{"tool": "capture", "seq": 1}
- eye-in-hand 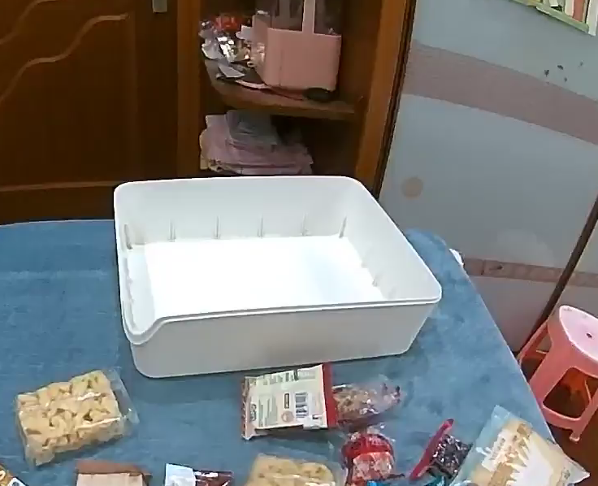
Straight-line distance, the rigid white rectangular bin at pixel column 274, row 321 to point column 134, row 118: 1.3 metres.
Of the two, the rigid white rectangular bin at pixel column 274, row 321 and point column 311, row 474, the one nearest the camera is point column 311, row 474.
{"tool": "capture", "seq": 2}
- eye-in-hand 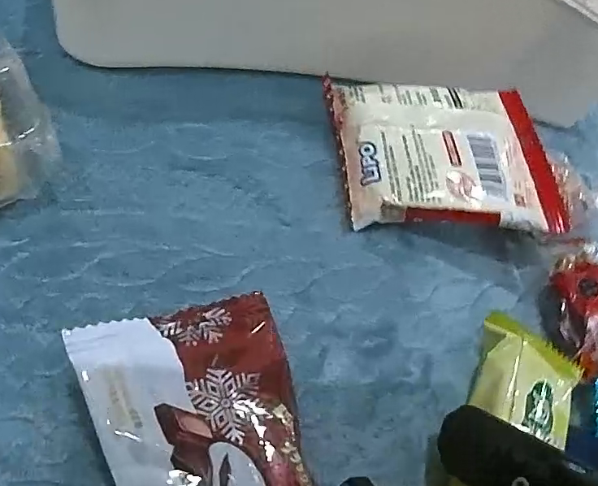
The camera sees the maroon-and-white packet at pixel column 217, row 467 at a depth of 0.1 metres.
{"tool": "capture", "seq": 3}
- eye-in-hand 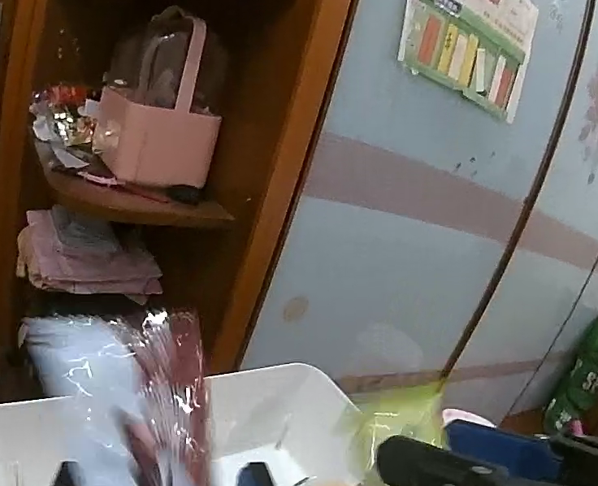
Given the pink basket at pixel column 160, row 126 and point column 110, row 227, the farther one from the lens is point column 110, row 227.
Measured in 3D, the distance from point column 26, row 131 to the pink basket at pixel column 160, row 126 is 0.5 metres.
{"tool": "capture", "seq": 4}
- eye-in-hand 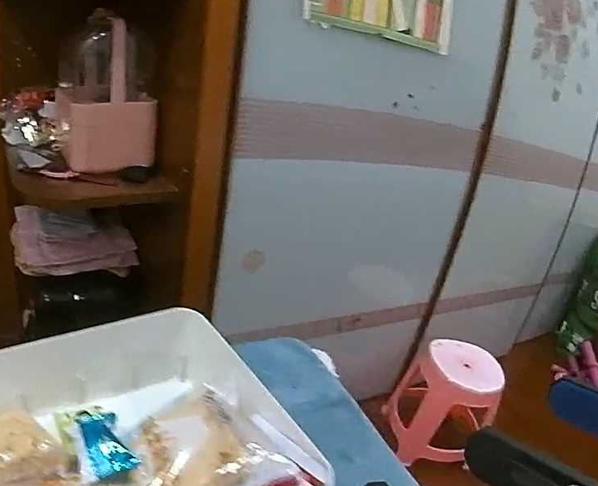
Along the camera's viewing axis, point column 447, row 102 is 1.1 metres out.
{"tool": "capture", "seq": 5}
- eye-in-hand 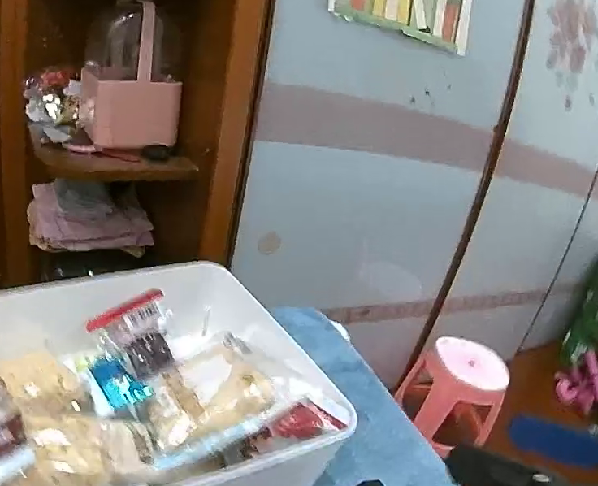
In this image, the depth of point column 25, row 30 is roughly 1.1 metres.
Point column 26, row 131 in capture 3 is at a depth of 1.1 metres.
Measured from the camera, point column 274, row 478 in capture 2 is 0.1 metres away.
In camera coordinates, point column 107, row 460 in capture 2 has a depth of 0.1 metres.
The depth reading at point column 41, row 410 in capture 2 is 0.1 metres.
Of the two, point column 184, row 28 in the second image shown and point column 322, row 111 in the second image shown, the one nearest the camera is point column 184, row 28 in the second image shown.
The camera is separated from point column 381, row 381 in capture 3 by 1.3 metres.
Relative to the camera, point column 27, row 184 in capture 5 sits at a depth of 1.3 metres.
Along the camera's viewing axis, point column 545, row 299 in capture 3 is 1.6 metres out.
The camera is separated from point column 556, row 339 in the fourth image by 2.3 metres.
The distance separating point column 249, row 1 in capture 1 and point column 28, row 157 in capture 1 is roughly 0.9 metres.
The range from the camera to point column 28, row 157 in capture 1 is 1.5 metres.
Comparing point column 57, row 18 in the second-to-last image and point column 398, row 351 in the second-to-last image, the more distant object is point column 398, row 351 in the second-to-last image.
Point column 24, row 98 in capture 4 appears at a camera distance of 1.1 metres.
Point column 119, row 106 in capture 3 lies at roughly 0.8 metres from the camera.
